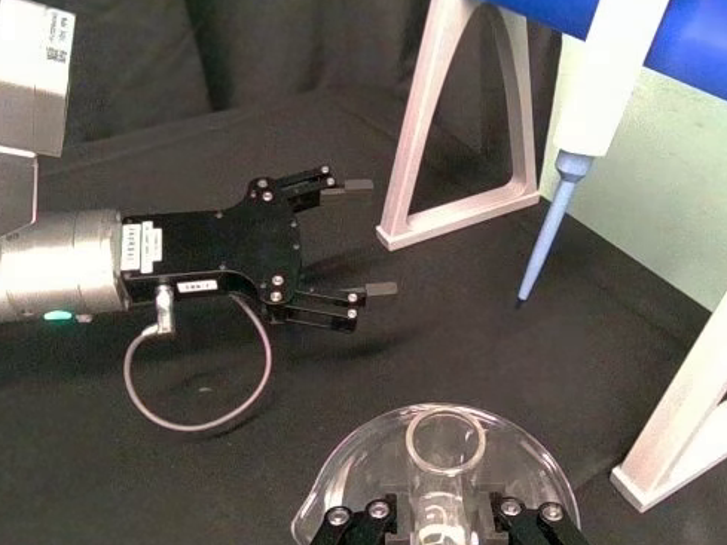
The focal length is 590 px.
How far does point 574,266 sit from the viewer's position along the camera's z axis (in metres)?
0.481

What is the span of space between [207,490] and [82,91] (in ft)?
1.649

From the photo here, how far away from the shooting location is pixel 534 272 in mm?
351

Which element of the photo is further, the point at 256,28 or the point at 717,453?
the point at 256,28

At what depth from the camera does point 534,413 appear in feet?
1.242

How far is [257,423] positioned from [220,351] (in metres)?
0.071

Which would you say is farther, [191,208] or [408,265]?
[191,208]

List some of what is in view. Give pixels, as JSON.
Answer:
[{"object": "test tube", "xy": [443, 444]}]

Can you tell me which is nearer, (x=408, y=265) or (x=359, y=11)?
(x=408, y=265)

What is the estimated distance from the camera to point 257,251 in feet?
1.092

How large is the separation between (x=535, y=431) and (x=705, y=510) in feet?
0.337

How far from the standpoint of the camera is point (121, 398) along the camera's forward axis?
15.53 inches

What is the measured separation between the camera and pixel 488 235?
52.1cm

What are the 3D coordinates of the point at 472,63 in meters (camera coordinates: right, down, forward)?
(0.151, -0.291, 0.807)

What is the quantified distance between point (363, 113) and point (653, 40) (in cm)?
47.3

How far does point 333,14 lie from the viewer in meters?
0.731

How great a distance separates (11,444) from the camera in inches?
14.60

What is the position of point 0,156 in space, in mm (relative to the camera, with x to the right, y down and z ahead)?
(-139, -44, 230)
